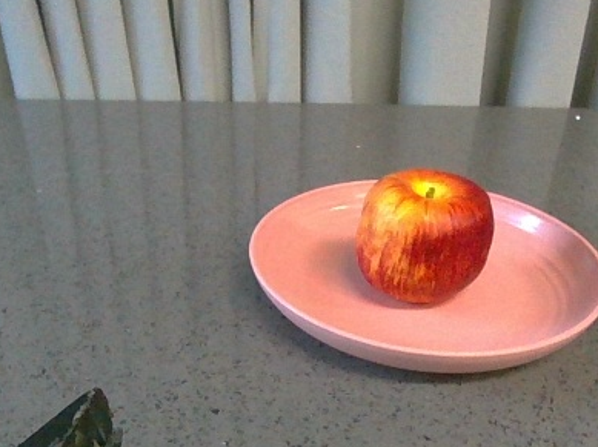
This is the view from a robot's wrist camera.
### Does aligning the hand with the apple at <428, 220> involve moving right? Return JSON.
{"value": true}

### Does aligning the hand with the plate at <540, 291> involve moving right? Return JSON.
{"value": true}

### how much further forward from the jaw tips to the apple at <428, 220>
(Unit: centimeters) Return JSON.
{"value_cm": 18.9}

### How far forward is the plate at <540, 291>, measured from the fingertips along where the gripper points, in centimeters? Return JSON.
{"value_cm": 21.3}

